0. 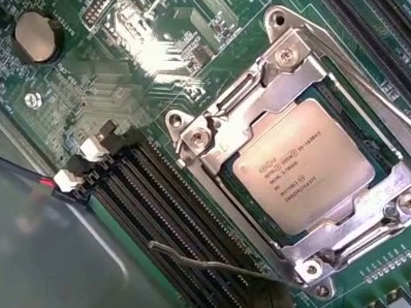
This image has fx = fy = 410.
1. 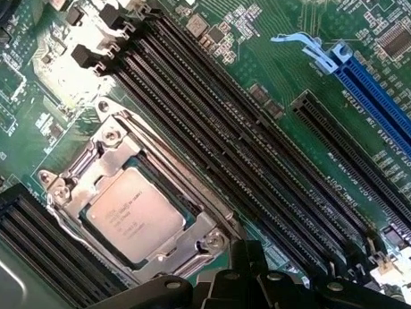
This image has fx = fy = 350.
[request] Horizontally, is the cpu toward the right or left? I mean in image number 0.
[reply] right
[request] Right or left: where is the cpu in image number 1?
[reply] left
